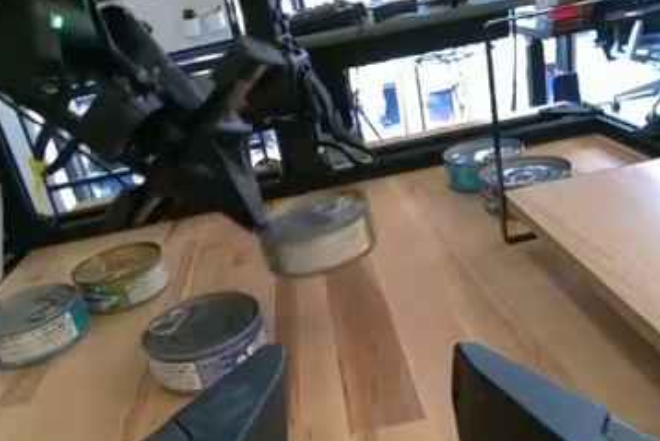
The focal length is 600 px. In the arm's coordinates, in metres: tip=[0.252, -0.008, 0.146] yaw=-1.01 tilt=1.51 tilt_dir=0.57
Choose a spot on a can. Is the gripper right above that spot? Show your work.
Can: pixel (30, 327)
Where the gripper would land: below the image
Error right in the image ~ -0.274 m
Error up in the image ~ 0.325 m
Image right, in the arm's axes = (cos(yaw), sin(yaw)) = (cos(-1.01), sin(-1.01)) = (0.532, -0.847)
Image up, in the arm's axes = (-sin(yaw), cos(yaw)) = (0.847, 0.532)
Move = error right * image right + error up * image up = -0.274 * (0.532, -0.847) + 0.325 * (0.847, 0.532) = (0.130, 0.405) m
New position = tip + move = (0.252, -0.008) + (0.130, 0.405) = (0.382, 0.397) m
Length of the move = sqrt(0.130**2 + 0.405**2) = 0.425 m
Lined up (within 0.02 m)? 0.425 >= 0.02, so no
